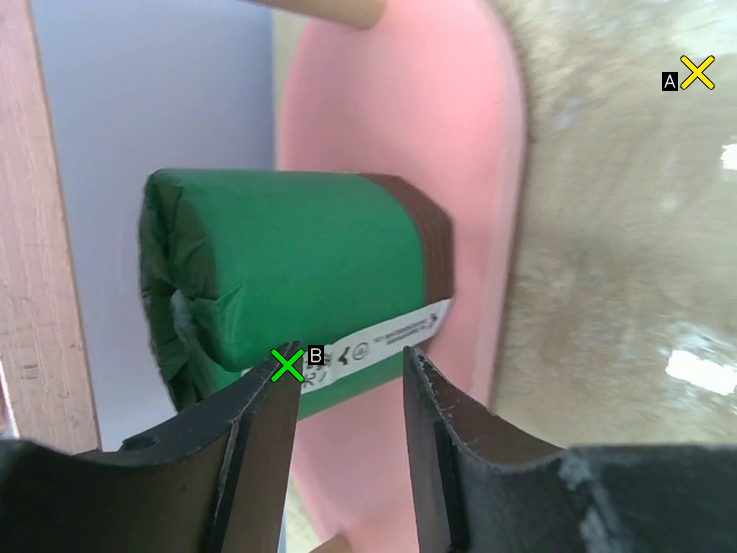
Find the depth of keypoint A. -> 15.2 centimeters
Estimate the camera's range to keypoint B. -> 12.2 centimeters
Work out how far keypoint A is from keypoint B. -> 16.7 centimeters
